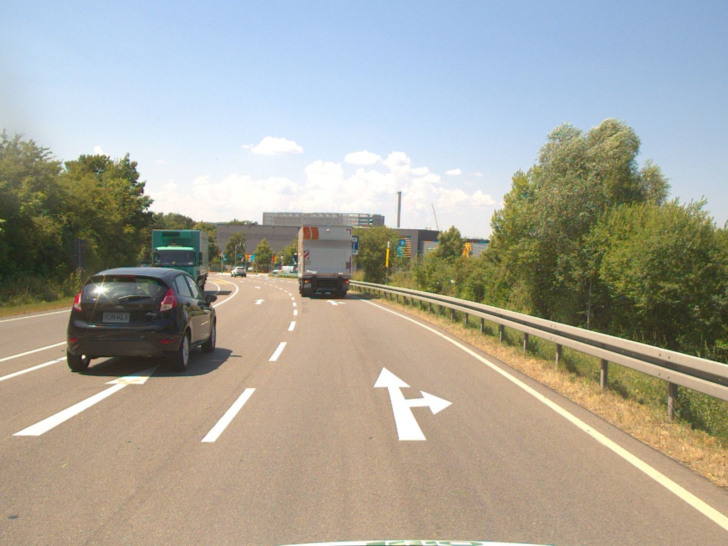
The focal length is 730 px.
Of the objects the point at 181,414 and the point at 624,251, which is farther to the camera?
the point at 624,251

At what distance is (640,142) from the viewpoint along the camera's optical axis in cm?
3843

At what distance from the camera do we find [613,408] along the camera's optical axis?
8.25 meters

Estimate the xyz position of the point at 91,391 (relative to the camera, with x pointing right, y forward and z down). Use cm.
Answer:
(-342, 933, 141)

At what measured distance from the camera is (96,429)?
703 cm

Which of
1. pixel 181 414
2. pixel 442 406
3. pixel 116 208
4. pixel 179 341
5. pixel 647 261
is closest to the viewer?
pixel 181 414

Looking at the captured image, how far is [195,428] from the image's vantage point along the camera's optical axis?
7.14 metres

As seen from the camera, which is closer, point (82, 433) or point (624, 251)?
point (82, 433)

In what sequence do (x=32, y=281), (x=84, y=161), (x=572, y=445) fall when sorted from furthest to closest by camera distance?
1. (x=84, y=161)
2. (x=32, y=281)
3. (x=572, y=445)

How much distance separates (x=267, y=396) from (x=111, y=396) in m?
1.84

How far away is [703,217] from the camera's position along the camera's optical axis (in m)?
32.3

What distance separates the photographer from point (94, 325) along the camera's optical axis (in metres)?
9.39

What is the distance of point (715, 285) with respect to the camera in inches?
1021

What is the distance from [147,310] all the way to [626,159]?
30.9m

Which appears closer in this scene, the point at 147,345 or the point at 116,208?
the point at 147,345

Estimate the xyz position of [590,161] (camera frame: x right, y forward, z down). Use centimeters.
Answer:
(1162, 3736, -546)

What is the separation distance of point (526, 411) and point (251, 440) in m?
3.18

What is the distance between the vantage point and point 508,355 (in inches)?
518

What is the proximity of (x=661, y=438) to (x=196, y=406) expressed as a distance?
16.1ft

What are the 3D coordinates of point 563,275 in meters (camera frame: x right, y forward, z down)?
(10.92, 39.79, 0.15)

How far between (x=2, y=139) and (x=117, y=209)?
43.7 ft

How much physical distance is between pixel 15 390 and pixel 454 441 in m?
5.71

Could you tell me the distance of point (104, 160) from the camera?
6429 centimetres
